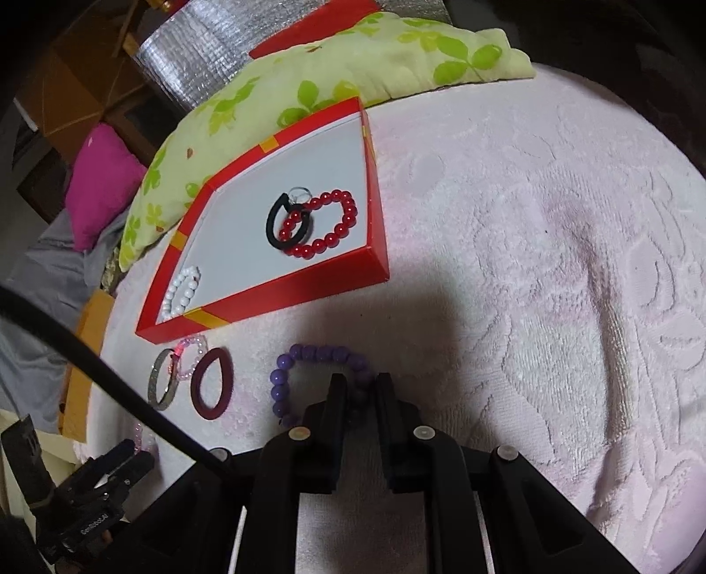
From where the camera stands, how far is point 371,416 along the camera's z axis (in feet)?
0.398

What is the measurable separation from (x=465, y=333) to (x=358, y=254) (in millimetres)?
65

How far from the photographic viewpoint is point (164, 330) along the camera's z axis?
8.08 inches

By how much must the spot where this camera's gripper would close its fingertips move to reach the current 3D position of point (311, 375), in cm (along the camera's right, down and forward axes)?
(-2.7, -0.1, 1.6)

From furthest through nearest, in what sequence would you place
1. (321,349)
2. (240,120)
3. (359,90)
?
(240,120)
(359,90)
(321,349)

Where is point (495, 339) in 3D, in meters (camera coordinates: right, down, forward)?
(0.064, 0.013, 0.115)

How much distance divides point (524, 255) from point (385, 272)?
8.0cm

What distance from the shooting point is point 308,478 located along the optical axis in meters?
0.068

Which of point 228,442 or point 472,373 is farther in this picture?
point 228,442

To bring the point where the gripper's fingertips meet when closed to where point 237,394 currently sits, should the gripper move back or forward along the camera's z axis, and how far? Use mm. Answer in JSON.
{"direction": "forward", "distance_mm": 32}

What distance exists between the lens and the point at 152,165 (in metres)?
0.383

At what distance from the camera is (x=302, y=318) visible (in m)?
0.165

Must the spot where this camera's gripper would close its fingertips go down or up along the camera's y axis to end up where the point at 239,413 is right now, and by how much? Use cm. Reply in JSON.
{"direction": "down", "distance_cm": 2.9}

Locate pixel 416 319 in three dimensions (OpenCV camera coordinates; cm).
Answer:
(3.0, 0.5, 13.6)

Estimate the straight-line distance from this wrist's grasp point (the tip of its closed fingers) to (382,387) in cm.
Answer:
2.3

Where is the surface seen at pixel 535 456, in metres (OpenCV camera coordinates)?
(0.075, 0.061, 0.084)

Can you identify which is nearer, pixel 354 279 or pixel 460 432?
pixel 460 432

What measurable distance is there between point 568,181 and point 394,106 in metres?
0.245

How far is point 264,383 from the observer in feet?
0.510

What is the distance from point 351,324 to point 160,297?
0.254 m

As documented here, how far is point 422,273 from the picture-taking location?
0.484ft

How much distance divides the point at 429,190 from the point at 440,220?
3.3cm

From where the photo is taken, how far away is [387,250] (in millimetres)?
162

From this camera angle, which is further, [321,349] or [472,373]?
[321,349]

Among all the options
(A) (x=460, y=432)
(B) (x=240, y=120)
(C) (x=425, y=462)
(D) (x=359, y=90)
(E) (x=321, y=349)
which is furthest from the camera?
(B) (x=240, y=120)

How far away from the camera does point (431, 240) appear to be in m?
0.156

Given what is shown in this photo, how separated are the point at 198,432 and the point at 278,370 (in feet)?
0.305
